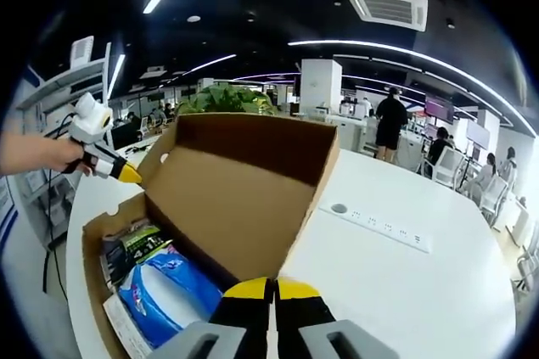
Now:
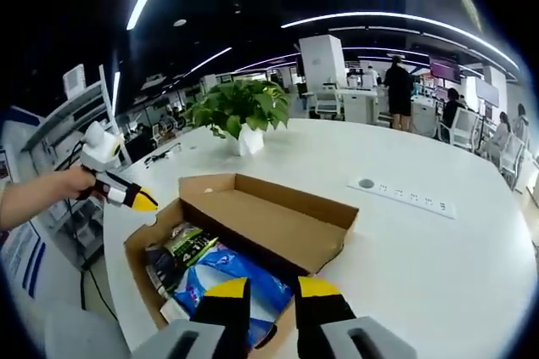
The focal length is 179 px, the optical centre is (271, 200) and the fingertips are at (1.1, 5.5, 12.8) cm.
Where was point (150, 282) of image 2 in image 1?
[101, 273]
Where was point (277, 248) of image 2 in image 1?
[226, 260]
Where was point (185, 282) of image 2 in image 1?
[130, 280]
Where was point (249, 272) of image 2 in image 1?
[193, 282]
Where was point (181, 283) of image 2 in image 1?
[126, 280]
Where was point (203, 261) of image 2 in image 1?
[150, 261]
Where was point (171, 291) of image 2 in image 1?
[116, 286]
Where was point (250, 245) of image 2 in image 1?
[201, 253]
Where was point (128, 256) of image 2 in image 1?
[84, 242]
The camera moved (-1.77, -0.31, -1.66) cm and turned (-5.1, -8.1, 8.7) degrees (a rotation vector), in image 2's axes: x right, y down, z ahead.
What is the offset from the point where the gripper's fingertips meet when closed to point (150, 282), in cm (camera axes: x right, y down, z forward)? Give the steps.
Same point in image 1: (101, 273)
Lens distortion: too large to triangulate
Estimated depth ≈ 23.2 cm
Right of the camera ≈ -20.6 cm
Down from the camera ≈ 14.0 cm
From the fingertips = (right, down, depth) − fingertips = (-20.6, 14.0, 23.2) − (1.1, 5.5, 12.8) = (-21.7, 8.5, 10.4) cm
Between the fingers? no
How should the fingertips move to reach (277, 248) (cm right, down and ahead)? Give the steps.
Same point in image 1: (226, 260)
Lens distortion: too large to triangulate
Estimated depth ≈ 19.6 cm
Right of the camera ≈ 0.7 cm
Down from the camera ≈ 5.4 cm
From the fingertips = (right, down, depth) − fingertips = (0.7, 5.4, 19.6) − (1.1, 5.5, 12.8) = (-0.4, -0.1, 6.8) cm
Between the fingers? no
